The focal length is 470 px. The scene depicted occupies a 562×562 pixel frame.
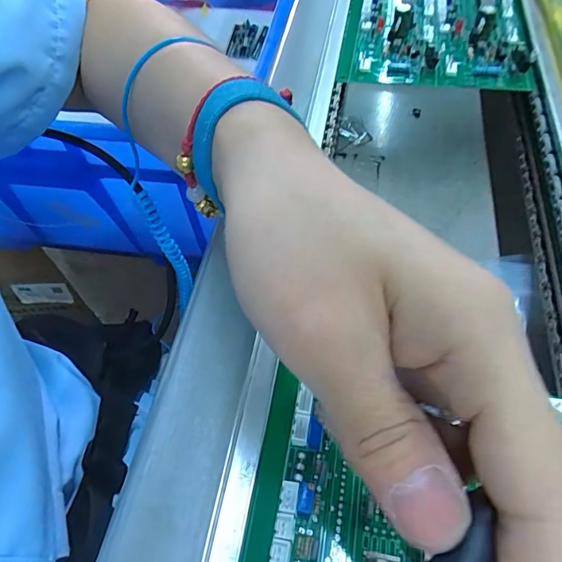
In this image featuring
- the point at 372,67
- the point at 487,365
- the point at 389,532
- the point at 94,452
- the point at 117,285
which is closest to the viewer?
the point at 487,365

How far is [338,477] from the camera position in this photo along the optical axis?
0.180m

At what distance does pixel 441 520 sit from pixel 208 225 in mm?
374

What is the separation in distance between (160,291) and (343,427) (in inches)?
30.06

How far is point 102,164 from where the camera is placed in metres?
0.412

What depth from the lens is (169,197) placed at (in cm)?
42.8

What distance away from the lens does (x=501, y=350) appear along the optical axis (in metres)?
0.095

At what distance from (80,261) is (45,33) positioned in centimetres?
65.8

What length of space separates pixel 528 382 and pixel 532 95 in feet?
0.944

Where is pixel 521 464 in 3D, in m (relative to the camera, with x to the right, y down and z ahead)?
(0.047, 0.036, 0.094)

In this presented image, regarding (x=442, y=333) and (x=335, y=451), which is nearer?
(x=442, y=333)

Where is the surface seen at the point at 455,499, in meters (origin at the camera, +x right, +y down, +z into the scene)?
(0.038, 0.048, 0.105)

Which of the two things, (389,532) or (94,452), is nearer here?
(389,532)

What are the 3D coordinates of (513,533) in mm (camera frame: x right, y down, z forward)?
(46, 50, 96)

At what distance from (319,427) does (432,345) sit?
0.325 feet

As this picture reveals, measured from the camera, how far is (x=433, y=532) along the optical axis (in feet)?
0.338

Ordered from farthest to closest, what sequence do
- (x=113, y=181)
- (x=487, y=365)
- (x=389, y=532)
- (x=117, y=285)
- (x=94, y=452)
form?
(x=117, y=285), (x=113, y=181), (x=94, y=452), (x=389, y=532), (x=487, y=365)

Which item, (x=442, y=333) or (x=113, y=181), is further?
(x=113, y=181)

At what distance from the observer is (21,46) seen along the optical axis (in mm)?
206

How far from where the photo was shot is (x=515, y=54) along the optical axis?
0.321 metres

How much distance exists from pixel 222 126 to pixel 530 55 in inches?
10.62

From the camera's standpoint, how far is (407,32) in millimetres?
358

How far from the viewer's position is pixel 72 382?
1.030ft
